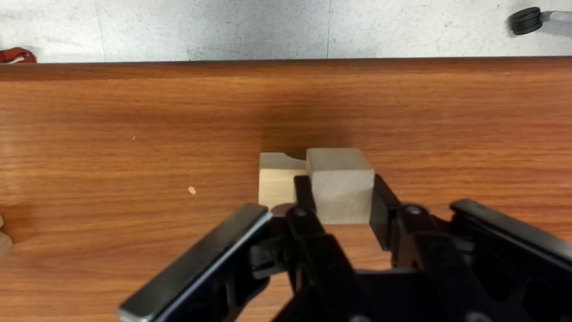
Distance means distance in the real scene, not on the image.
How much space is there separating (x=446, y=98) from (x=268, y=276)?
0.156 m

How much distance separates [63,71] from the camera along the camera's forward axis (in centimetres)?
18.9

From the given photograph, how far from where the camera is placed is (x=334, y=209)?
0.159m

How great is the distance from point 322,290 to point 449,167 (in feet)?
0.570

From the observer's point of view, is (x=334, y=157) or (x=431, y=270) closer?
(x=431, y=270)

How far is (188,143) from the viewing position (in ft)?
0.665

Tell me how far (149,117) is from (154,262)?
0.338 ft

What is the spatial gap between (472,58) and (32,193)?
29.1 cm

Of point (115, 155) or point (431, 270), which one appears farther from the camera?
point (115, 155)

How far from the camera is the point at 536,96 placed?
0.206 meters

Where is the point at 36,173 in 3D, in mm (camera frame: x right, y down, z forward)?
(-155, 7, 204)

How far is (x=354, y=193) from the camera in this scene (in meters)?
0.157

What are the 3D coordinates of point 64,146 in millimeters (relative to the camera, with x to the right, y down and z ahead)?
(-134, -10, 199)

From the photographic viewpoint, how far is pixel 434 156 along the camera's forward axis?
215mm

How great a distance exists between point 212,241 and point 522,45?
117.7 cm

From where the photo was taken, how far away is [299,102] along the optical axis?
19.8 cm

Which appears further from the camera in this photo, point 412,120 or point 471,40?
point 471,40

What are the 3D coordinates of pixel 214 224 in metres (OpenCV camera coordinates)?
(-0.048, 0.042, 0.222)

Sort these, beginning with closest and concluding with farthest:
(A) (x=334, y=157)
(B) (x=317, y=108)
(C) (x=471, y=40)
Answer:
(A) (x=334, y=157) → (B) (x=317, y=108) → (C) (x=471, y=40)

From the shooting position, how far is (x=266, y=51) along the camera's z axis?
3.092ft

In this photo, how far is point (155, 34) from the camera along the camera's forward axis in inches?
35.67

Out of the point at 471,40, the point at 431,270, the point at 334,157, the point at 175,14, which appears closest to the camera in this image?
the point at 431,270

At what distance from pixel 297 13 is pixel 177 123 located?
0.816 meters
